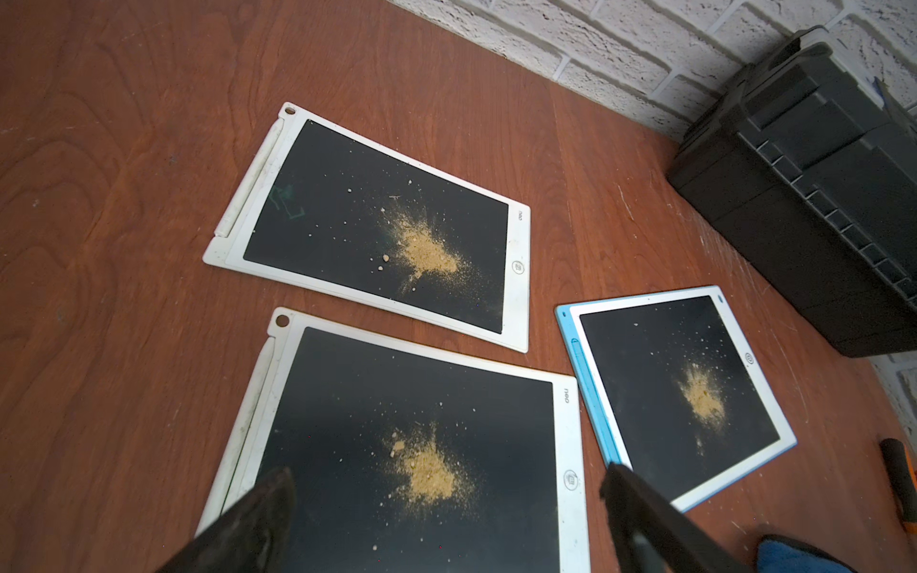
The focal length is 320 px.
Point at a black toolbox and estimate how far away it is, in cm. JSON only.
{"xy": [794, 165], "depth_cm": 38.7}
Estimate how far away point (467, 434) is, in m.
0.235
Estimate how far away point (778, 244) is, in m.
0.444
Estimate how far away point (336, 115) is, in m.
0.301
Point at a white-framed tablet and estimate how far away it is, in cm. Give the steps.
Position in the image: (345, 221)
Edges: (242, 181), (529, 262)
Size in the image = sqrt((529 - 242)^2 + (262 - 181)^2) = 298 px
Physical size ≈ 25.2 cm
Depth = focal length * physical size / size in the image = 320 * 25.2 / 298 = 27.1 cm
